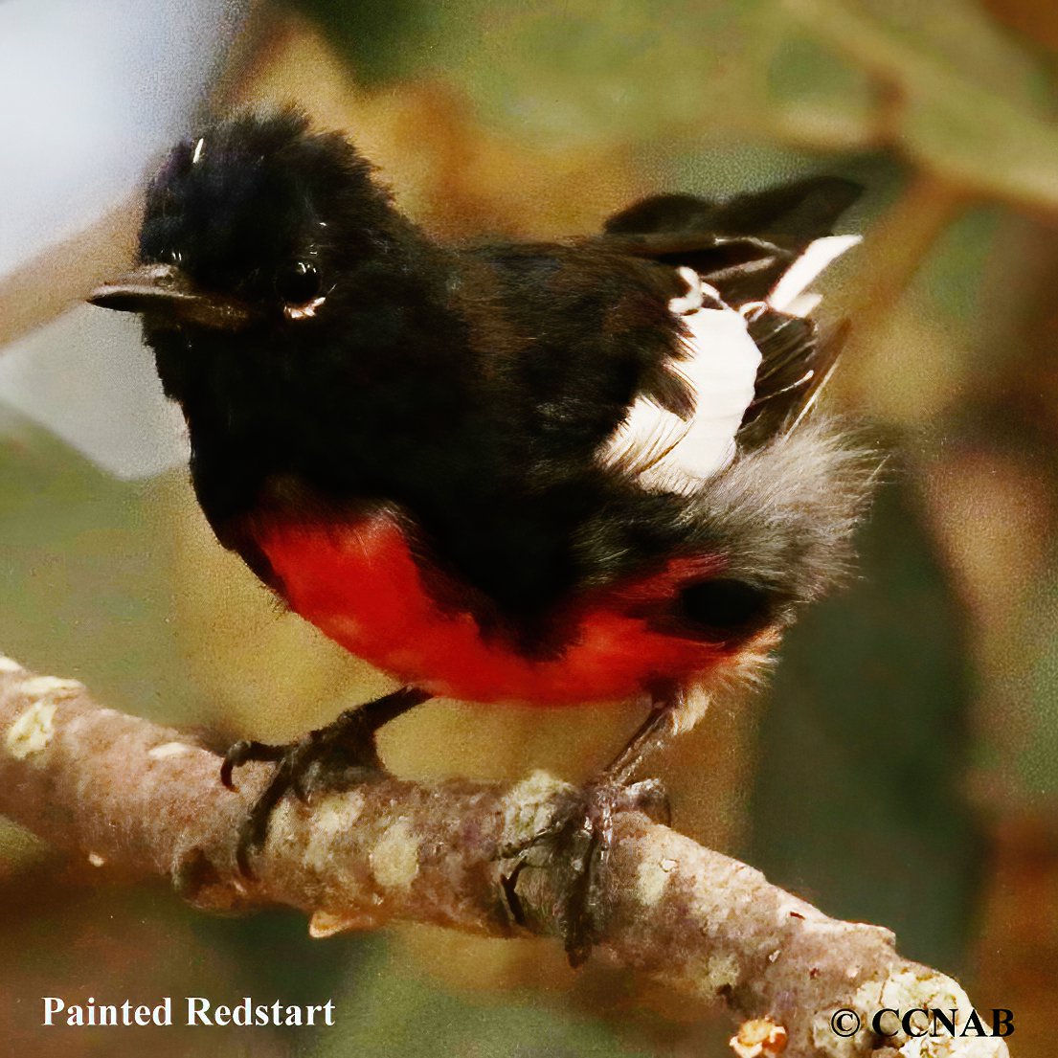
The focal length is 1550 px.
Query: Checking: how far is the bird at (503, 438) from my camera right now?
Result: 5.9 inches
